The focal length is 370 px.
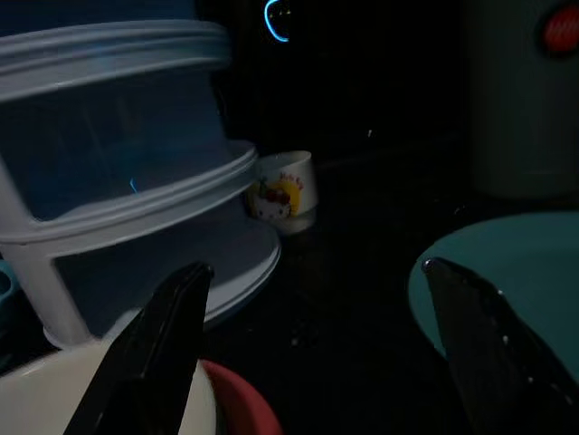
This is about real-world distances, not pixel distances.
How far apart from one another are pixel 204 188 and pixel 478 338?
8.93 inches

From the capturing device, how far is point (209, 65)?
28.2 cm

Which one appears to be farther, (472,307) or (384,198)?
(384,198)

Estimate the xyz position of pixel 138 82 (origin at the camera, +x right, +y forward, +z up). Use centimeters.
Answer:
(-10.6, 25.1, 9.1)

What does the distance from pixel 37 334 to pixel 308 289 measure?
0.812 ft

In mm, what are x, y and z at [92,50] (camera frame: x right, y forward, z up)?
(-121, 221, 100)

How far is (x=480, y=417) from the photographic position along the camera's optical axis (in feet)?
0.25

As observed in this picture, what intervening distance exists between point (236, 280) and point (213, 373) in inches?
4.50

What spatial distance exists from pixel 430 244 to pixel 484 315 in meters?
0.29

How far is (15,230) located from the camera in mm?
248

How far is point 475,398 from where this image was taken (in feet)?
0.26

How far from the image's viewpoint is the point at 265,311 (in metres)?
0.31

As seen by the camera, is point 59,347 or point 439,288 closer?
point 439,288

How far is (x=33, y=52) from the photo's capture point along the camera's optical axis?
21.1 centimetres

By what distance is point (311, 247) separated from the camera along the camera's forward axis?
39.8 cm

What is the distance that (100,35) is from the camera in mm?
219

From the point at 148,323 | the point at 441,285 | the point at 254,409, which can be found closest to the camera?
the point at 148,323

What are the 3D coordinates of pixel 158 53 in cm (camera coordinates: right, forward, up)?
(-9.0, 24.3, 10.7)

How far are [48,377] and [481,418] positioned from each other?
0.721ft

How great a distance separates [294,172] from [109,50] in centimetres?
22.6

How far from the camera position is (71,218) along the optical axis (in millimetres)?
245

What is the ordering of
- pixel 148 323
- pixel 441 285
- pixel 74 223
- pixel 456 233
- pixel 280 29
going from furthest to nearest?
pixel 280 29 > pixel 456 233 > pixel 74 223 > pixel 441 285 > pixel 148 323

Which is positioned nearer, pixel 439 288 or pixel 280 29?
pixel 439 288
